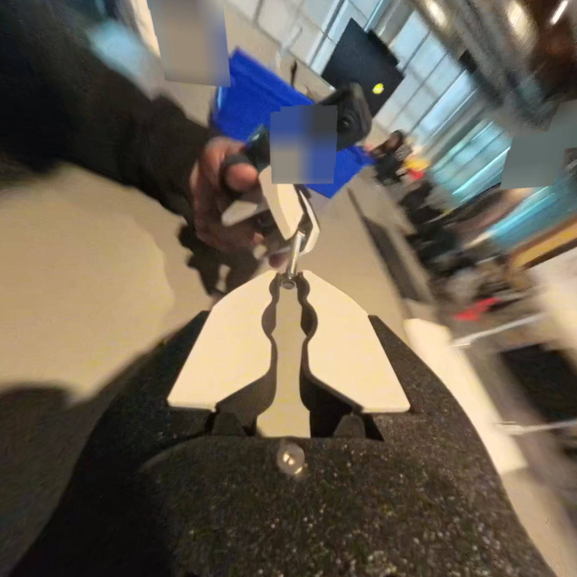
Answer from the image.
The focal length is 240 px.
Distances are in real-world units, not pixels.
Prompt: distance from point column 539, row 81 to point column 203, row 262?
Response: Going straight from point column 539, row 81 to point column 203, row 262 covers 699.9 centimeters.

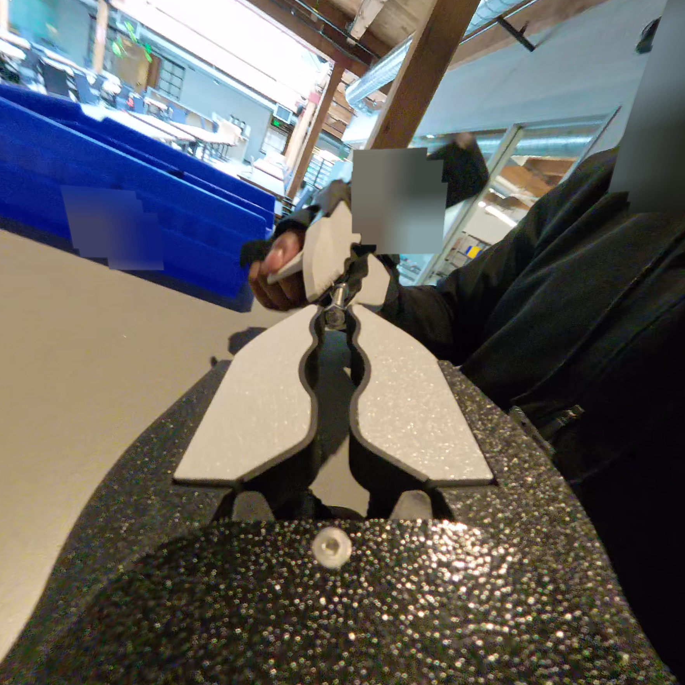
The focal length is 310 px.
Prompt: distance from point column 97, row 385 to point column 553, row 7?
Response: Going straight from point column 97, row 385 to point column 553, row 7 covers 415.7 centimeters.

